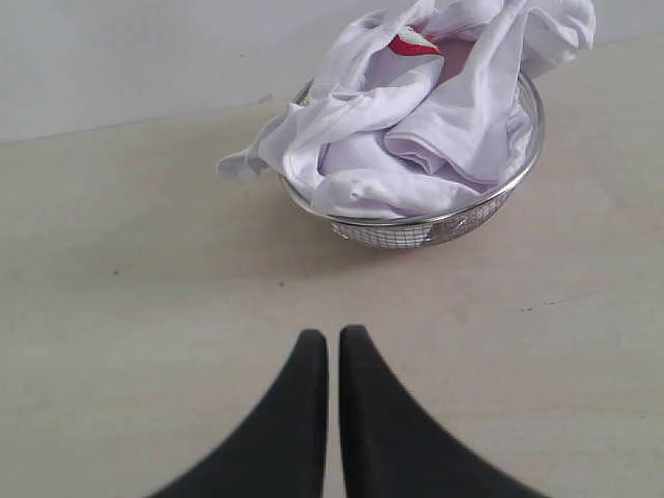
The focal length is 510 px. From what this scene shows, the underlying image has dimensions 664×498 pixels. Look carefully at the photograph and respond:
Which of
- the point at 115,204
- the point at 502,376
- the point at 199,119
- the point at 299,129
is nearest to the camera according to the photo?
the point at 502,376

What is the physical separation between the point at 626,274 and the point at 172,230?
36.7 centimetres

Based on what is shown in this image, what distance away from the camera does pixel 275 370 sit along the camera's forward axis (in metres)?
0.32

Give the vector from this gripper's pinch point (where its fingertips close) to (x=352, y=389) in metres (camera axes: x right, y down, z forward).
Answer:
(0.002, -0.006, -0.032)

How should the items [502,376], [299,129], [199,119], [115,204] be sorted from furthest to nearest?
[199,119] → [115,204] → [299,129] → [502,376]

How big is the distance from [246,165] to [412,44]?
0.17 m

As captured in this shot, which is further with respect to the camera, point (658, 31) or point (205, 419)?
point (658, 31)

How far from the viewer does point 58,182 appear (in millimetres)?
615

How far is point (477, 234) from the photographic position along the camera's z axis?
382 mm

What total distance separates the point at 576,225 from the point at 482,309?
0.10 meters

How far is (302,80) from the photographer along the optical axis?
0.66m

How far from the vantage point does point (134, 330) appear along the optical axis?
382 mm

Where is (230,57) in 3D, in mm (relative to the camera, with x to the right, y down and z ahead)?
(-128, -218, 657)

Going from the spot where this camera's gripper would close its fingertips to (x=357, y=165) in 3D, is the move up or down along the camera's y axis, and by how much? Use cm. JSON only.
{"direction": "up", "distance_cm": 7.6}

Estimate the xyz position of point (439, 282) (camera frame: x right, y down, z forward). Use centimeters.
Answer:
(7.5, 3.8, 35.2)

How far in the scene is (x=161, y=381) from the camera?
1.109 feet

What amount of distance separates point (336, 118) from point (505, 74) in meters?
0.15

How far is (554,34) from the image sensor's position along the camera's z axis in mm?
404

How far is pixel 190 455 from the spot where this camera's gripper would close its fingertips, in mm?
211

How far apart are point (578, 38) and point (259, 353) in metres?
0.34

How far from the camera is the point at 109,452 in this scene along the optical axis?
304 millimetres

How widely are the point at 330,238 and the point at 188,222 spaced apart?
0.15 meters

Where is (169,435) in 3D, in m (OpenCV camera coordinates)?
(-0.095, 0.122, 0.304)

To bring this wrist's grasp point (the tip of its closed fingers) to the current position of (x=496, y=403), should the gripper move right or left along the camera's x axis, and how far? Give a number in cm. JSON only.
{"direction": "right", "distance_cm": 8.7}

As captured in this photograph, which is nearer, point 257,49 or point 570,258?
point 570,258

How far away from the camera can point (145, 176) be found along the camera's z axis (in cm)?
57.9
